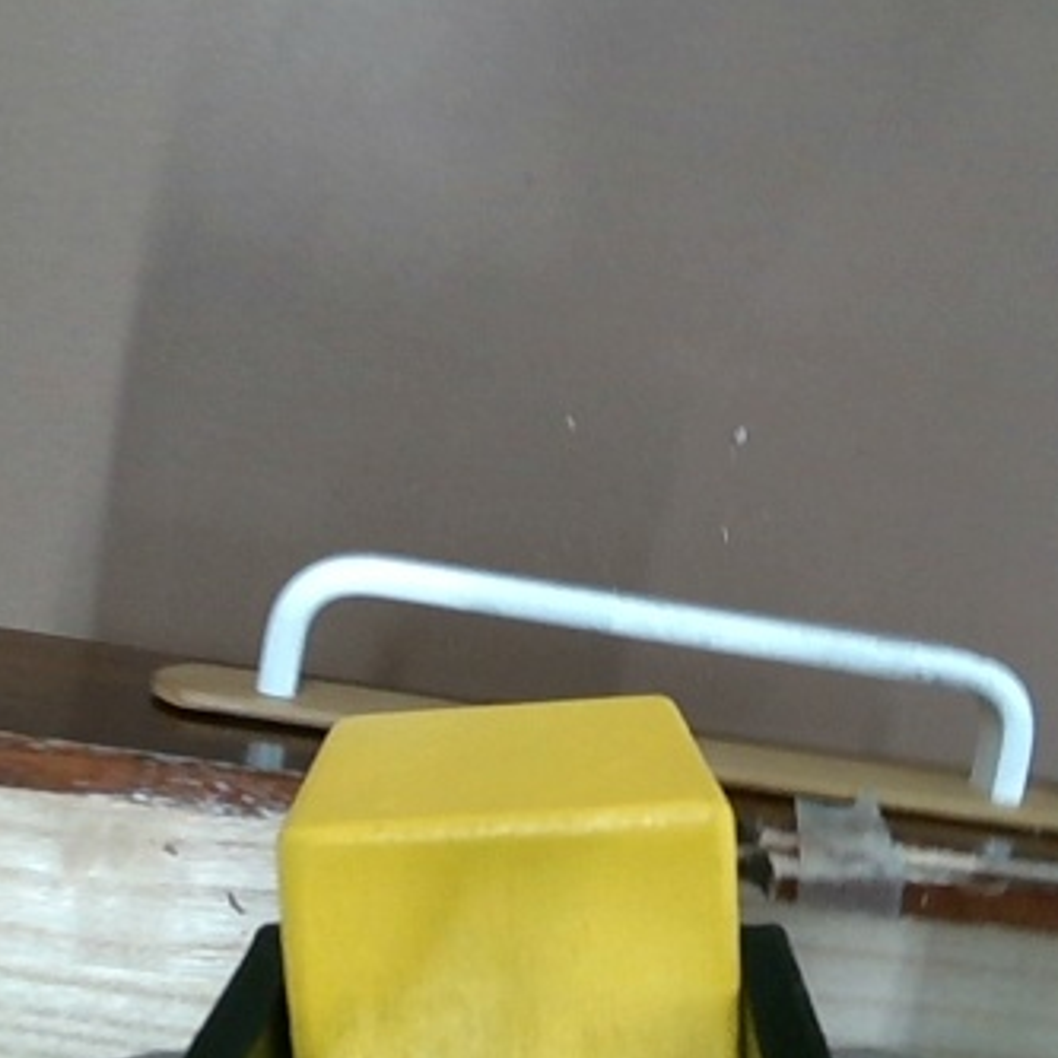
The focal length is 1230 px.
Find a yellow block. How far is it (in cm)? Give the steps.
Location: (506, 967)
Edges: (286, 995), (738, 951)
Apparent span = √((738 − 286)² + (995 − 951)²) = 454 px
Physical span ≈ 4.9 cm
Depth = focal length × physical span ÷ apparent span = 1230 × 4.9 ÷ 454 = 13.3 cm
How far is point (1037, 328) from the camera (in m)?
0.407
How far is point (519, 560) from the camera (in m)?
0.398
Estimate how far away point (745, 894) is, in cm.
27.1
